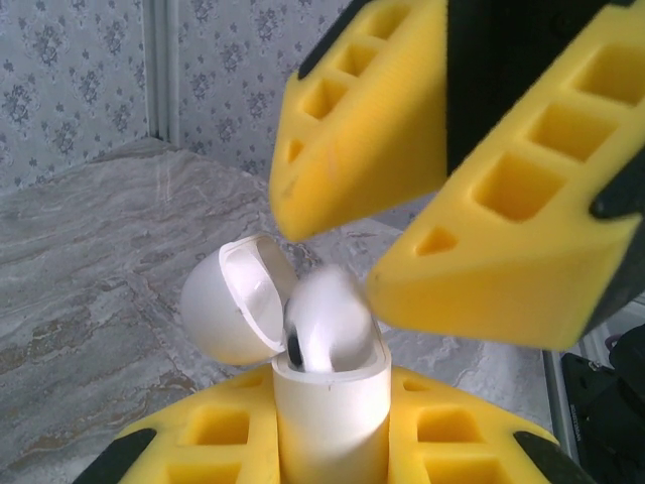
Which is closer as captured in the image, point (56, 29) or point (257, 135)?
point (56, 29)

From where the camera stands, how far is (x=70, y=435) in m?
0.304

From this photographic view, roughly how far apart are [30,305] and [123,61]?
0.435 meters

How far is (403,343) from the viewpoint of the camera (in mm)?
452

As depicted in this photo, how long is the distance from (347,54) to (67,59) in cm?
61.6

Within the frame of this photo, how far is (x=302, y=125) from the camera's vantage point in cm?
8.8

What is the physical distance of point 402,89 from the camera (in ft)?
0.269

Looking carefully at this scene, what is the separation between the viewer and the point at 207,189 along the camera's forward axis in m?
0.627

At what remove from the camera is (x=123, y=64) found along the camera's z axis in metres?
0.638

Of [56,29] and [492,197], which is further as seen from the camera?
[56,29]

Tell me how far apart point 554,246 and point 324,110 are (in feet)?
0.193

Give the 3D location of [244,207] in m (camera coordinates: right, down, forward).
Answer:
(-0.117, -0.054, 0.607)

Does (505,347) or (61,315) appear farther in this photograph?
(505,347)

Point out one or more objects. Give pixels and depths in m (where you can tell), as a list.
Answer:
- white rounded plastic charging case (333,397): 0.061 m
- white stemmed plastic earbud (328,324)

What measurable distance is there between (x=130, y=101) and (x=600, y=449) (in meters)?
0.809

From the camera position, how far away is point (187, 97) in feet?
2.419

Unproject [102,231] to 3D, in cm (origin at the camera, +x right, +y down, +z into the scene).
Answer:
(-27.6, -1.4, 49.6)

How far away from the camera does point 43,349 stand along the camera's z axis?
0.354 m
